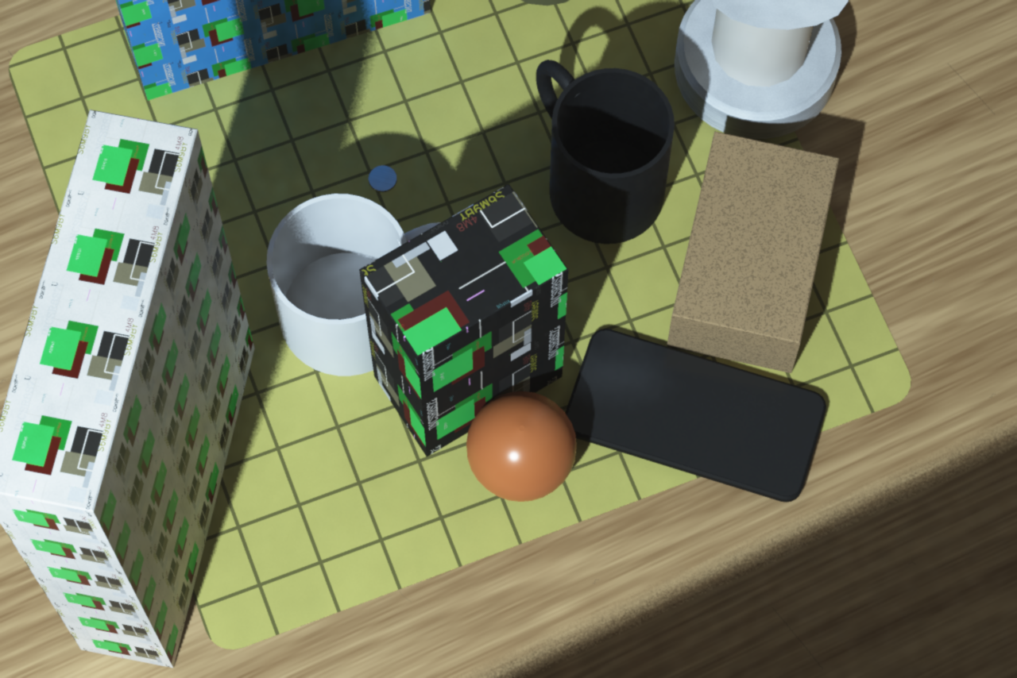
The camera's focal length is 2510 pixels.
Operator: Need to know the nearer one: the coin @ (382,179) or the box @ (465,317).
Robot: box
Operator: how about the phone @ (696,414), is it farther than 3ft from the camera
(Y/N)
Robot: Y.
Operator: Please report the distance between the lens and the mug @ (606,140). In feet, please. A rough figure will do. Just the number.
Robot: 5
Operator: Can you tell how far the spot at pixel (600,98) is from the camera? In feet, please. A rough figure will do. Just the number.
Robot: 5
